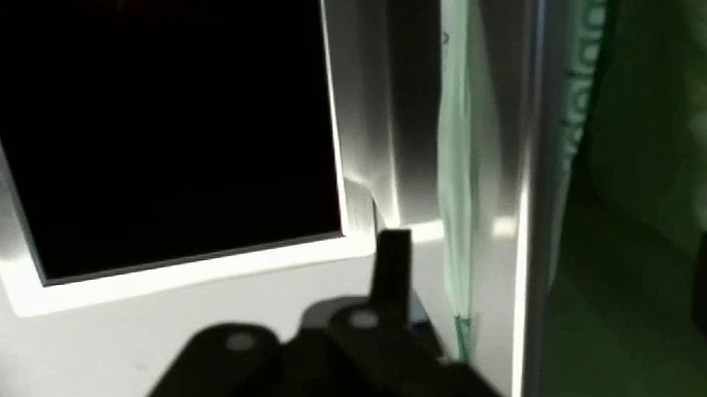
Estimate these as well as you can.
What's the camera depth reading for the point at (702, 279)?
A: 15.4 centimetres
B: 3.0 centimetres
C: 9.0 centimetres
D: 5.2 centimetres
A
Which one's nearer, the point at (608, 89) or the point at (321, 344)?
A: the point at (608, 89)
B: the point at (321, 344)
B
How far from the camera would you say the point at (405, 339) is?
A: 1.9 centimetres
B: 3.5 centimetres
C: 6.4 centimetres
D: 11.6 centimetres
D
am i right that the point at (644, 124) is further from camera than the point at (61, 297)
A: No
B: Yes
A
Range to the point at (671, 227)?
A: 33.5 centimetres
B: 68.0 centimetres
C: 47.7 centimetres
A
Can you measure the point at (321, 344) to the point at (61, 297)?
A: 31.2 centimetres
B: 98.4 centimetres
C: 17.6 centimetres
D: 55.4 centimetres
A
what's the real distance the point at (608, 89) to the point at (702, 279)
A: 5.0 centimetres
B: 14.1 centimetres
C: 8.4 centimetres
D: 23.7 centimetres
D
how far is the point at (405, 339) from the point at (644, 124) in real life
A: 26.9 centimetres
B: 18.5 centimetres
C: 12.8 centimetres
D: 8.8 centimetres
A
